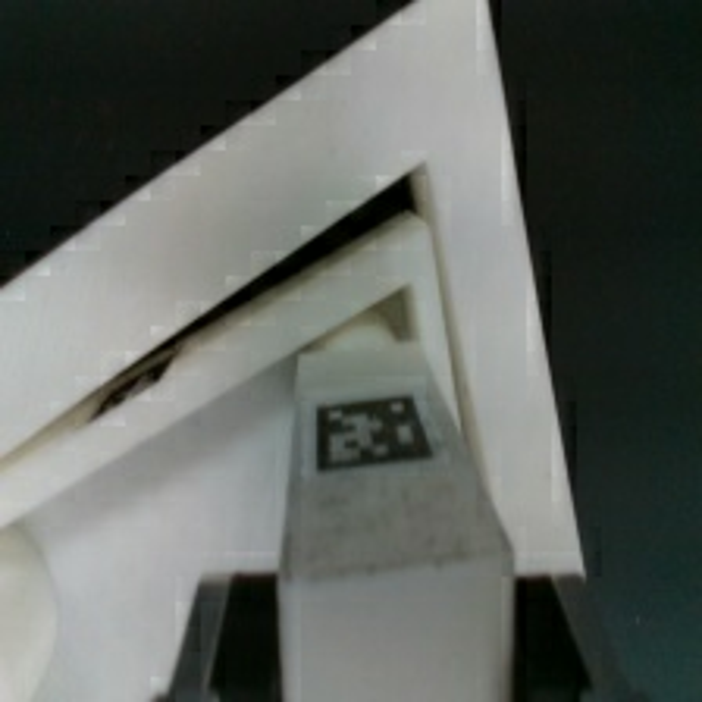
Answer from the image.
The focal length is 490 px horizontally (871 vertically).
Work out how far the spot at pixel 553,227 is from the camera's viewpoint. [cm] 15.3
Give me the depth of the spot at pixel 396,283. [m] 0.123
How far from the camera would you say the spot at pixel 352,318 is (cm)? 11.2
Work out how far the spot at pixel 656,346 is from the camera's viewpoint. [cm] 16.1
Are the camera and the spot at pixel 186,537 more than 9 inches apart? no
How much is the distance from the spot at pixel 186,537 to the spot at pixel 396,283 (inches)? 3.3
